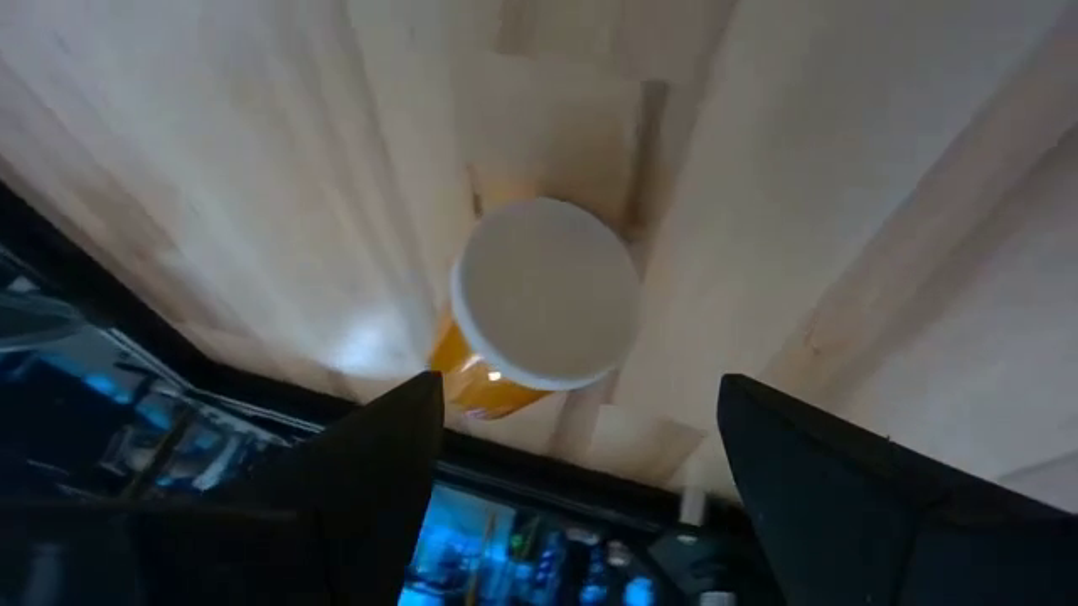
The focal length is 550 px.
Question: gripper aperture needed for the white cap?
(A) 9.6 cm
(B) 2.6 cm
(C) 4.0 cm
(D) 6.2 cm
Answer: (C) 4.0 cm

